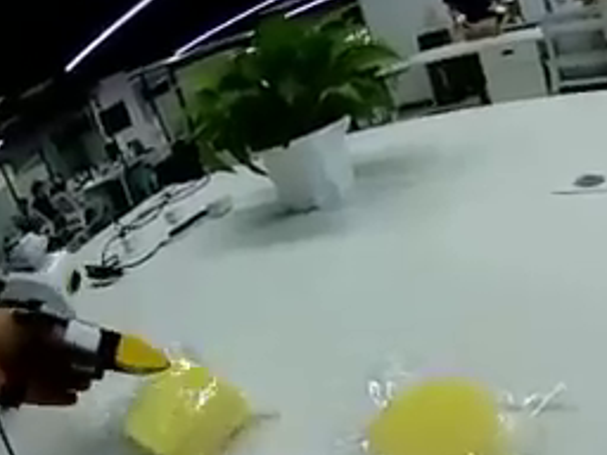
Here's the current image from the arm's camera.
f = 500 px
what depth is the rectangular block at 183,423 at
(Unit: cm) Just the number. 36.7
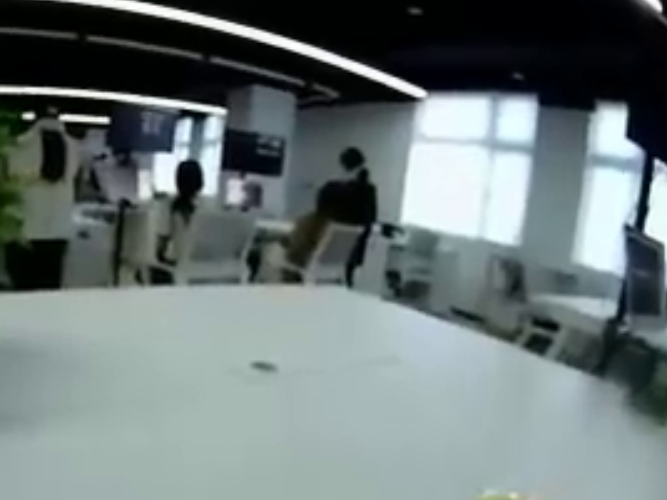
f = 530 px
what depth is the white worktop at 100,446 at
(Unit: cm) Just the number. 43.4
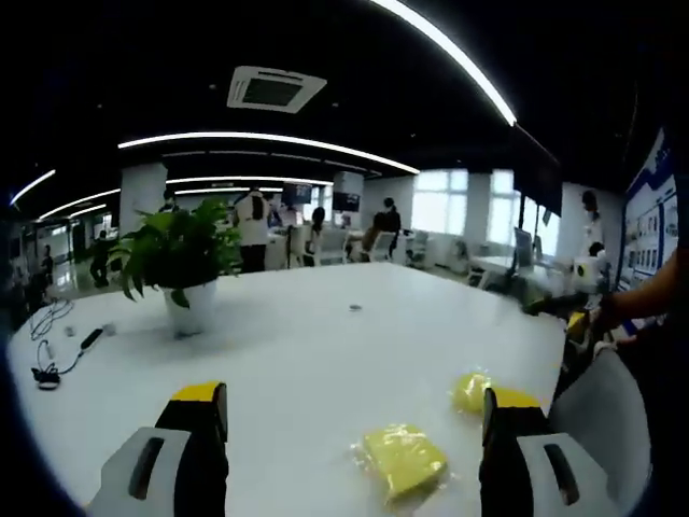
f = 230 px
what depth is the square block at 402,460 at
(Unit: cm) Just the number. 18.4
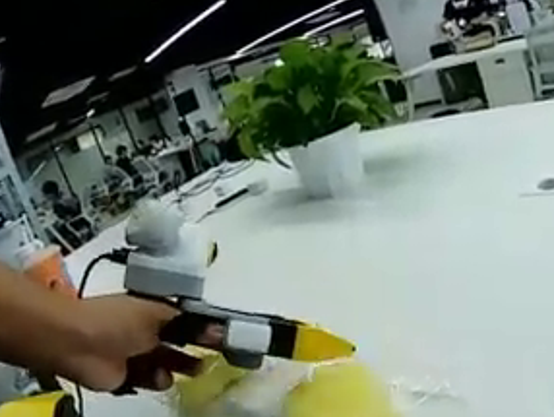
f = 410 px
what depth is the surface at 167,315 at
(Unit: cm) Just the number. 28.7
